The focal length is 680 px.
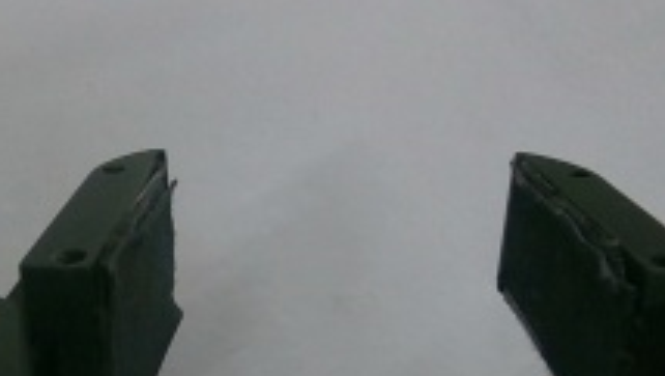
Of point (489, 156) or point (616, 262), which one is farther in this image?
point (489, 156)

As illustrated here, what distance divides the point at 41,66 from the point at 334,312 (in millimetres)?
85

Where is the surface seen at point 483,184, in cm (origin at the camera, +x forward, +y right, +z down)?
(17.2, 3.8, -0.1)

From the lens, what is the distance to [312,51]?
176mm

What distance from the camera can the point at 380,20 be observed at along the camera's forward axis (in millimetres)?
190

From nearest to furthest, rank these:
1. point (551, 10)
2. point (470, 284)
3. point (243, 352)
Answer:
point (243, 352), point (470, 284), point (551, 10)

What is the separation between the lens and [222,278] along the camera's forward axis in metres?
0.14

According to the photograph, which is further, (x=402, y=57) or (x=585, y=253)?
(x=402, y=57)

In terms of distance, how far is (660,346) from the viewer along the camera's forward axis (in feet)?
0.26

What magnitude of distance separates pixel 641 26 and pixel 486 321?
128 millimetres

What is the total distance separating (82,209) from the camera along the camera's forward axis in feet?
0.28

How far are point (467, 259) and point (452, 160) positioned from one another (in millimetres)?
27

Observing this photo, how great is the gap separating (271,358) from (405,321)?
0.03 m

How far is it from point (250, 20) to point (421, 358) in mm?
95

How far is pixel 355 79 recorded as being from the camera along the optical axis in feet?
0.58

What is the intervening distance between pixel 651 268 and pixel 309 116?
10.2cm

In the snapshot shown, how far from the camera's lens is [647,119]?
0.20m

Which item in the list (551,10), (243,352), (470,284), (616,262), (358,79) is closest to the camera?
(616,262)

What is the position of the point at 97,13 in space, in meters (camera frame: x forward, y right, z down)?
(0.161, -0.056, -0.042)

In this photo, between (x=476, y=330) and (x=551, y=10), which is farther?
(x=551, y=10)

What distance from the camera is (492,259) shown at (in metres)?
0.16

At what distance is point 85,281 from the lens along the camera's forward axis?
72 mm

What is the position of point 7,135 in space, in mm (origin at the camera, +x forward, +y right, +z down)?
(138, -68, -11)
